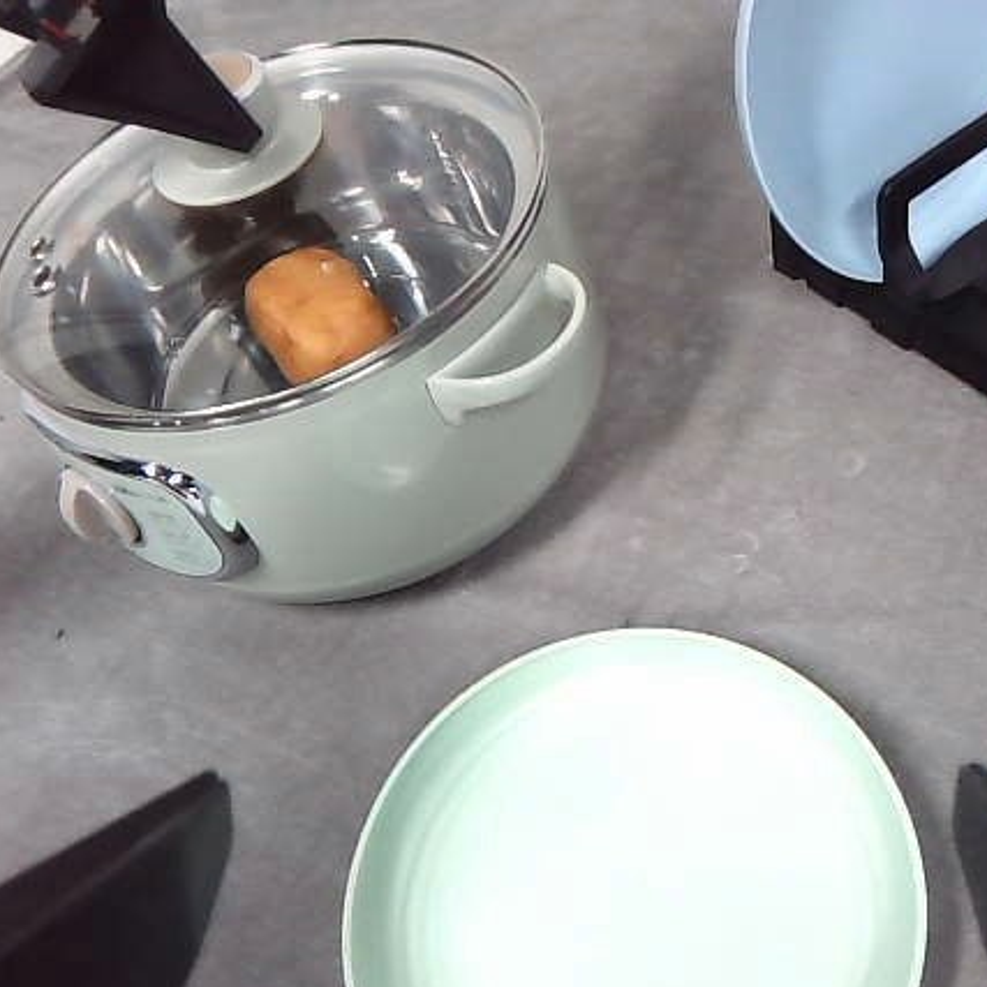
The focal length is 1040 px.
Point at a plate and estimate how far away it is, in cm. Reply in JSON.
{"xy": [636, 879], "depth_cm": 37.6}
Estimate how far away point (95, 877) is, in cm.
8.7
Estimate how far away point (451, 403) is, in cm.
38.7
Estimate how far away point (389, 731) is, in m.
0.440
